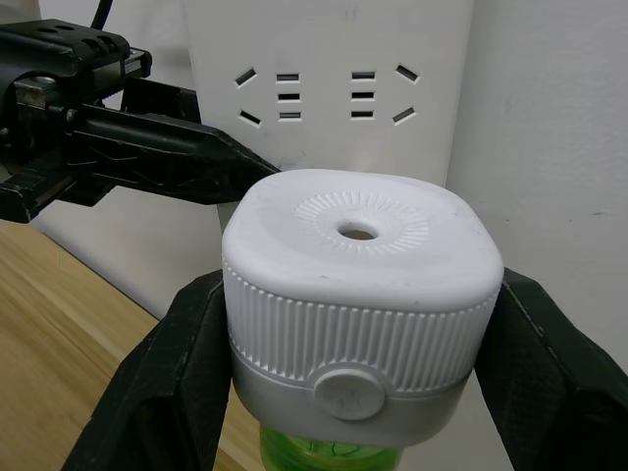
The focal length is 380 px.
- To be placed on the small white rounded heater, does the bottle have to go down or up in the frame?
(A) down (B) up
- (B)
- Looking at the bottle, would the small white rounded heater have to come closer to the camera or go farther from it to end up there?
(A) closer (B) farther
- (B)
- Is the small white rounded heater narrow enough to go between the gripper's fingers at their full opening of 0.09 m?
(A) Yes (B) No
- (A)
